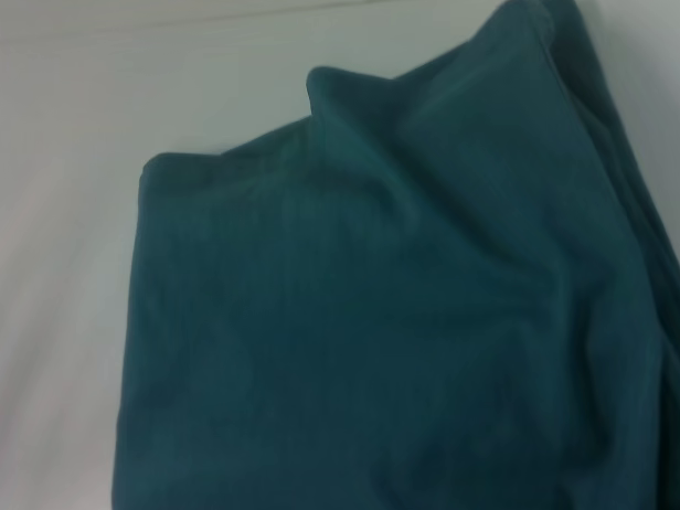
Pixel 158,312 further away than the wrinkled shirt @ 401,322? Yes.
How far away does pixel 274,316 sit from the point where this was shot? 33.5cm.
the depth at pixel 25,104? 53.8cm.
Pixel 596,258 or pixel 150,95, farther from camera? Pixel 150,95.
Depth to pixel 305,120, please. 37.2cm.
